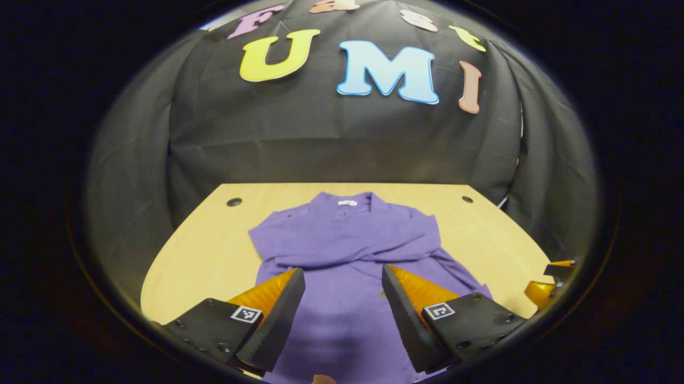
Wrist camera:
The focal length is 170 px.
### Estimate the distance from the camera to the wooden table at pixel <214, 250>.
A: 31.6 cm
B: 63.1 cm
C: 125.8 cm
A

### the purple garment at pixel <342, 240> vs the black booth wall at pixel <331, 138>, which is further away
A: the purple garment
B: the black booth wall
B

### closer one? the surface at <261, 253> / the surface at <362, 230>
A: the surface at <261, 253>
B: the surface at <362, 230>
A

